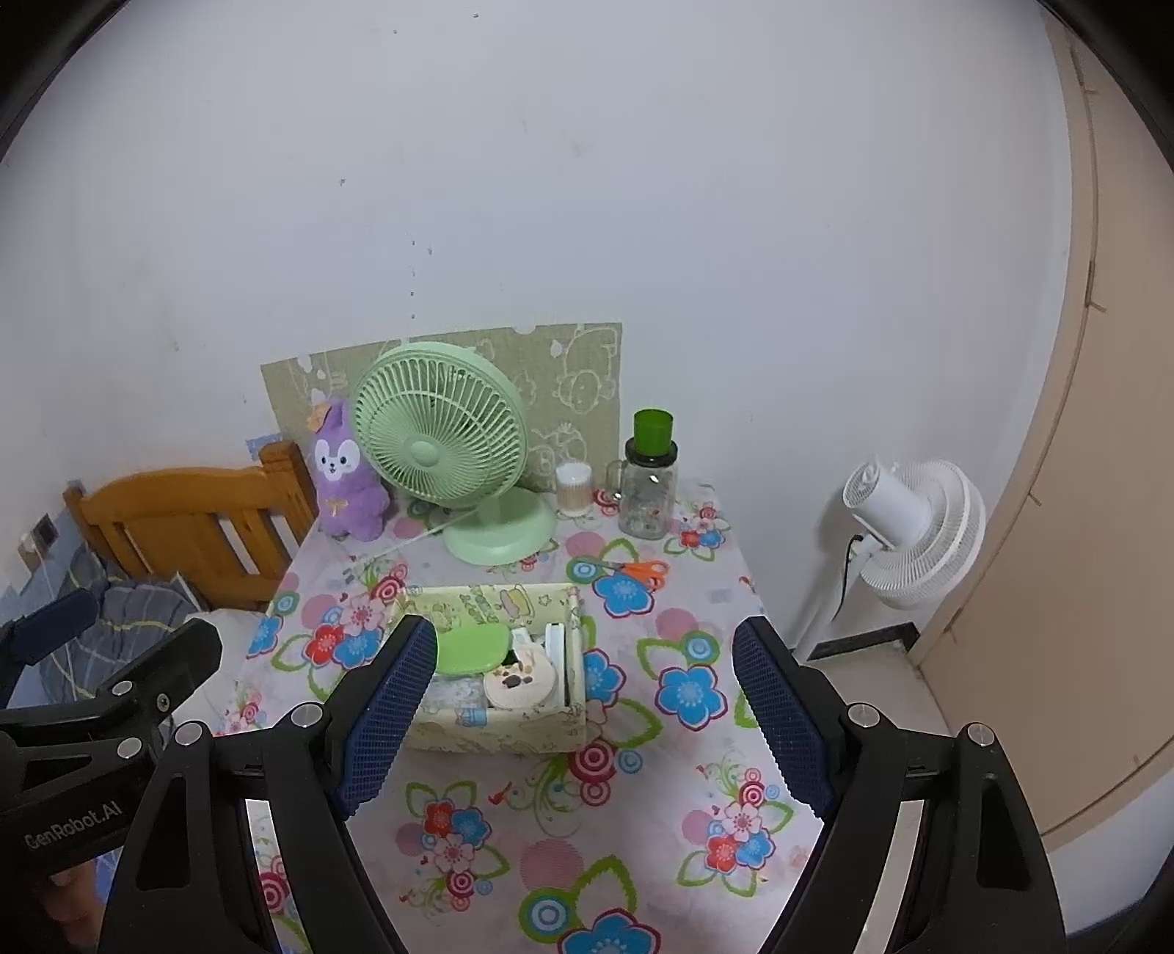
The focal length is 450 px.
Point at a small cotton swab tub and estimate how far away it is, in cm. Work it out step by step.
Position in the image: (573, 486)
Endpoints: (574, 461), (574, 516)
Size in pixels = 516 − 461 = 55 px
Actual size ≈ 8.8 cm
Distance from the camera = focal length × actual size / size in pixels = 450 × 8.8 / 55 = 72.0 cm
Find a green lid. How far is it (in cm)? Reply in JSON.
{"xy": [653, 431], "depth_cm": 57.0}
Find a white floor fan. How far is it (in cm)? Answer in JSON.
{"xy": [910, 533], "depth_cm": 63.6}
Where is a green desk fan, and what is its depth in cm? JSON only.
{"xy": [448, 448], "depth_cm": 46.6}
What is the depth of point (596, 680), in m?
0.479
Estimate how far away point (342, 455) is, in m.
0.621
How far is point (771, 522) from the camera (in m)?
0.869
